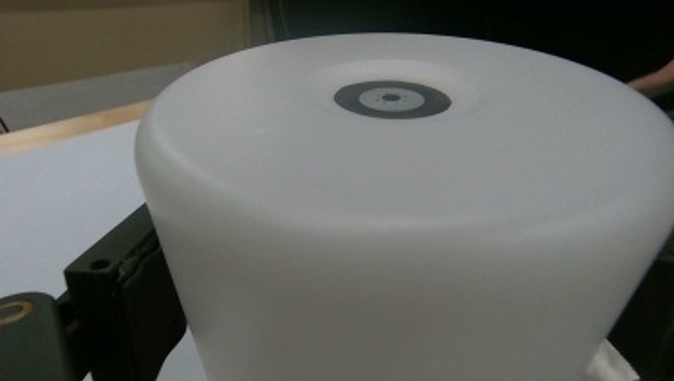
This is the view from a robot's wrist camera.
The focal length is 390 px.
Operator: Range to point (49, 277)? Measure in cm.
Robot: 22
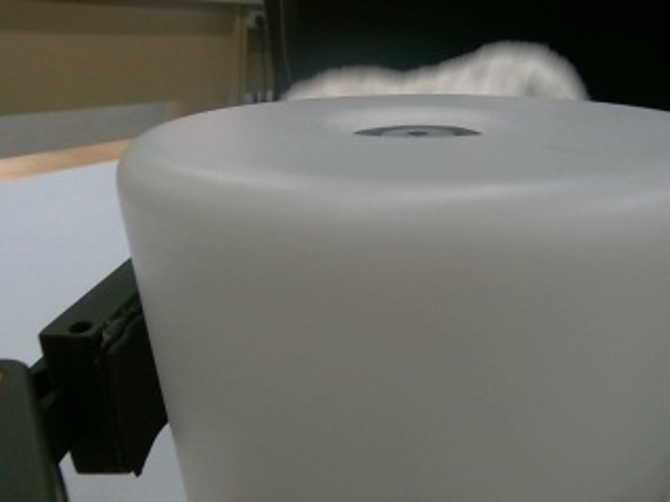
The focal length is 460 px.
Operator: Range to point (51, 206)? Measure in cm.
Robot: 33
